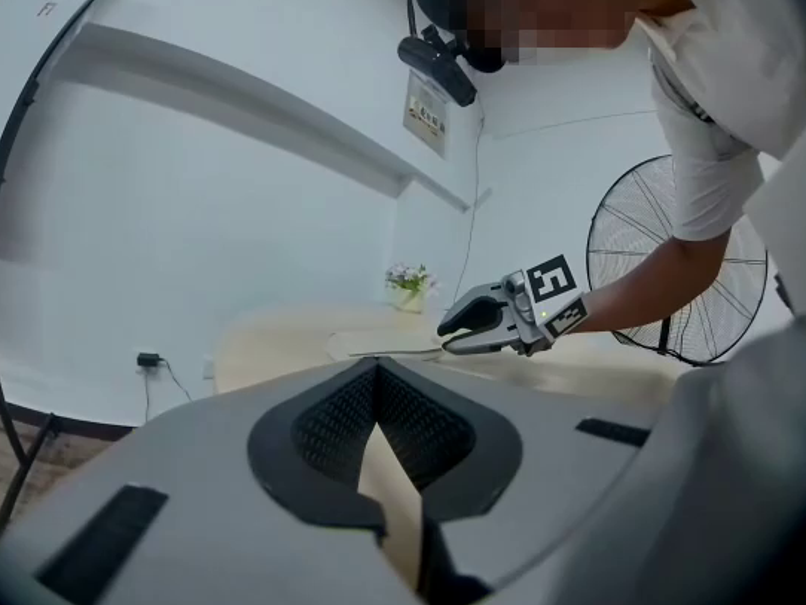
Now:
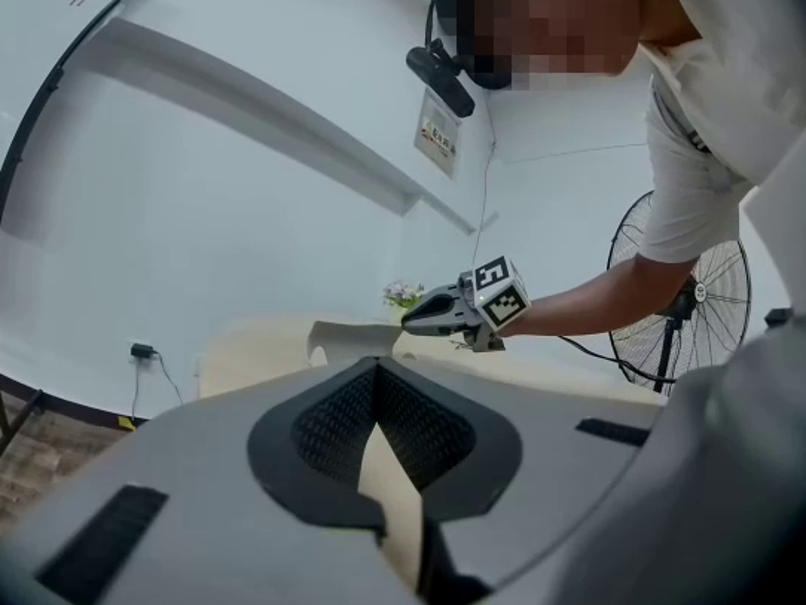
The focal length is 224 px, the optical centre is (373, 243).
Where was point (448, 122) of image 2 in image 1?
[435, 100]
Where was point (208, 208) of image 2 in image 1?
[201, 207]
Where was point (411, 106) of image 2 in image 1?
[397, 87]
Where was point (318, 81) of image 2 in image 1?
[302, 67]
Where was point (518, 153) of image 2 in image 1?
[508, 128]
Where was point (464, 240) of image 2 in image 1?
[459, 217]
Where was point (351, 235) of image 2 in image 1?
[347, 221]
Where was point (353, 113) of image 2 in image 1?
[339, 97]
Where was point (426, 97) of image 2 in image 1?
[411, 76]
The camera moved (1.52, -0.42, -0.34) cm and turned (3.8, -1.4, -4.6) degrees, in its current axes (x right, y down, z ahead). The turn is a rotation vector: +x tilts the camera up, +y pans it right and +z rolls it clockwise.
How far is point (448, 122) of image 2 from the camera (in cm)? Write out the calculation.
In image 1: (435, 100)
Lens distortion: too large to triangulate
Estimated depth ~ 149.8 cm
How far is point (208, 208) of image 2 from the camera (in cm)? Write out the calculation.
In image 1: (201, 207)
Lens distortion: too large to triangulate
Estimated depth ~ 73.2 cm
